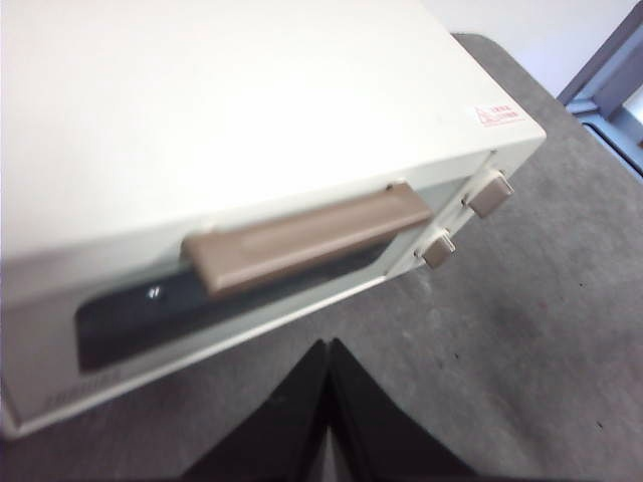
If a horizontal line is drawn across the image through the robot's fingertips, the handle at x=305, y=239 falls above it.
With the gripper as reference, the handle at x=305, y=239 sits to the left.
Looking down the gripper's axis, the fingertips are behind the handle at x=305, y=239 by 9.2 centimeters.
